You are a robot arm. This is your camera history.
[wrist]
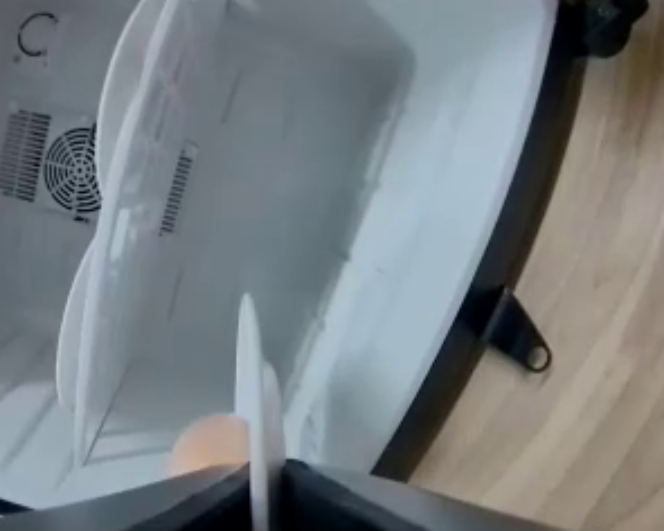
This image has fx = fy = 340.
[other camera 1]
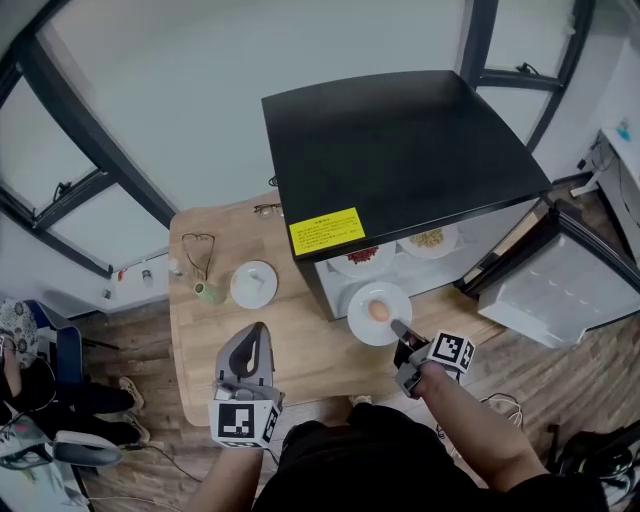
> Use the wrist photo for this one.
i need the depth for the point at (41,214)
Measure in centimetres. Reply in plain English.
The range from the camera to the point at (41,214) is 26.7cm.
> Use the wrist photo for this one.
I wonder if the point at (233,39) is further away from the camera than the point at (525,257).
Yes
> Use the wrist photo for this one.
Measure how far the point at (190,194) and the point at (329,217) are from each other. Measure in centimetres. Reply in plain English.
The actual distance between the point at (190,194) and the point at (329,217) is close to 14.1cm.
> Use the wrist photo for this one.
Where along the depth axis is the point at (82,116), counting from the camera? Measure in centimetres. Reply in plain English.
The distance from the camera to the point at (82,116) comes out to 26.1cm.
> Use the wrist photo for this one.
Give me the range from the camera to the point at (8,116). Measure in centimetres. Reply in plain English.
The distance from the camera to the point at (8,116) comes out to 23.4cm.
